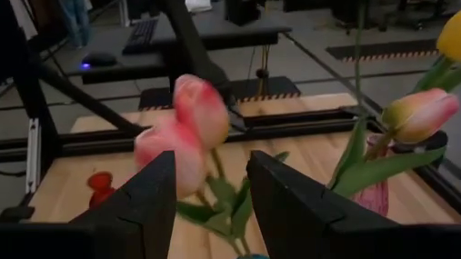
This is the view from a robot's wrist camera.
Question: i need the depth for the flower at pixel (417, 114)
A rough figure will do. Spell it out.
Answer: One hundred ninety-eight millimetres

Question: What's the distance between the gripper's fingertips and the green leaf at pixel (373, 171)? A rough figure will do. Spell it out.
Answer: One hundred sixty-eight millimetres

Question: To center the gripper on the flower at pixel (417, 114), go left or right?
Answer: Right

